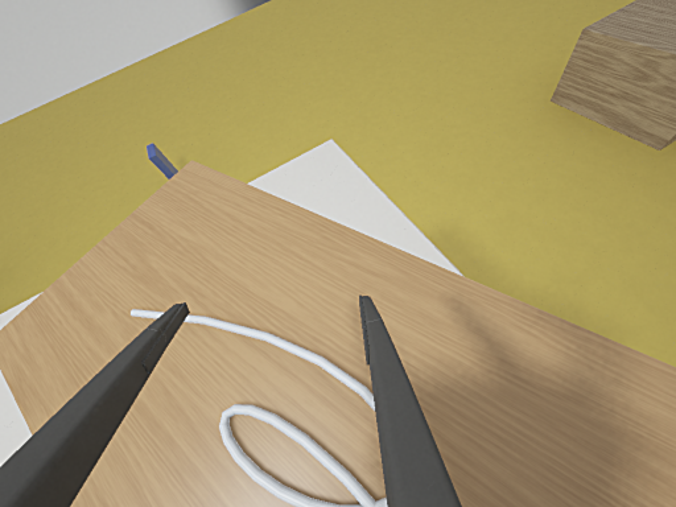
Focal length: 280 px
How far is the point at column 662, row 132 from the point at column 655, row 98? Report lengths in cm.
15.8 centimeters
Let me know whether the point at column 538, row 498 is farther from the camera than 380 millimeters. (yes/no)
no
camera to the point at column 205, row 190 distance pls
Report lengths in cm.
35.0 centimeters
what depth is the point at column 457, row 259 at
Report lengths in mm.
1217 millimeters
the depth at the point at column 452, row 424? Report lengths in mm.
177 millimeters
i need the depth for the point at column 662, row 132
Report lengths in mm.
1254 millimeters
